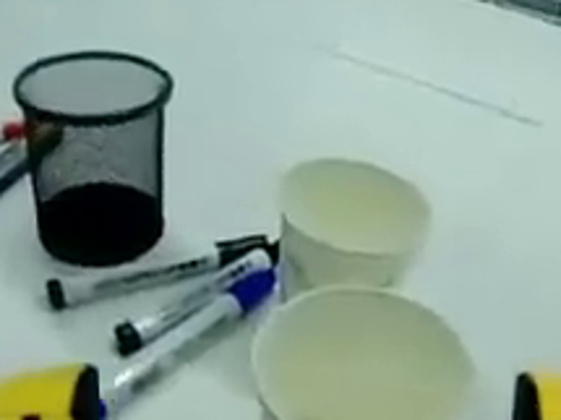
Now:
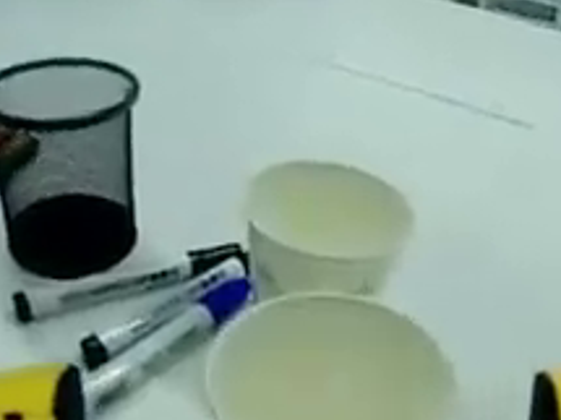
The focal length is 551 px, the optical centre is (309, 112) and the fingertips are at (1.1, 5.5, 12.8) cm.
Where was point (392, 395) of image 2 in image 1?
[414, 383]
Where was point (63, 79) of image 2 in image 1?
[97, 73]
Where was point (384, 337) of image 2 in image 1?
[408, 329]
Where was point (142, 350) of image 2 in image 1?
[173, 338]
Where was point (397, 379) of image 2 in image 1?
[419, 368]
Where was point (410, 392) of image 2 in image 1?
[431, 381]
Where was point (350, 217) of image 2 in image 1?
[377, 214]
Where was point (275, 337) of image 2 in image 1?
[308, 327]
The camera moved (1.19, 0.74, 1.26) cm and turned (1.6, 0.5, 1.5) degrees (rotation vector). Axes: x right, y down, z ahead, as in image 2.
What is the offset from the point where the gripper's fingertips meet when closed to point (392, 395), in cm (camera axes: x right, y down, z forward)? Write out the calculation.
In image 1: (414, 383)
Lens distortion: too large to triangulate
Estimated depth: about 17.4 cm
Right of the camera: about 2.9 cm
Down from the camera: about 10.0 cm
From the fingertips = (right, down, depth) - fingertips = (2.9, 10.0, 17.4) - (1.1, 5.5, 12.8) = (1.8, 4.5, 4.6) cm
Between the fingers? no
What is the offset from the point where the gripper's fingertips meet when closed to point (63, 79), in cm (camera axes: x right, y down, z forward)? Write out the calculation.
In image 1: (97, 73)
Lens distortion: too large to triangulate
Estimated depth: about 30.1 cm
Right of the camera: about -14.5 cm
Down from the camera: about -2.0 cm
From the fingertips = (right, down, depth) - fingertips = (-14.5, -2.0, 30.1) - (1.1, 5.5, 12.8) = (-15.6, -7.5, 17.3) cm
Between the fingers? no
